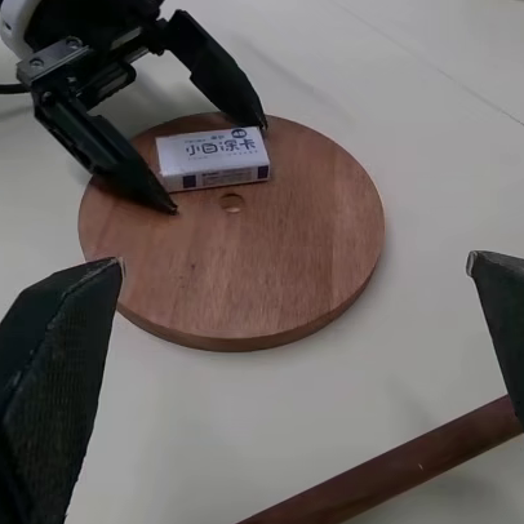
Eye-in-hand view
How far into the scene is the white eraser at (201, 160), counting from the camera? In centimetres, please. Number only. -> 23.9
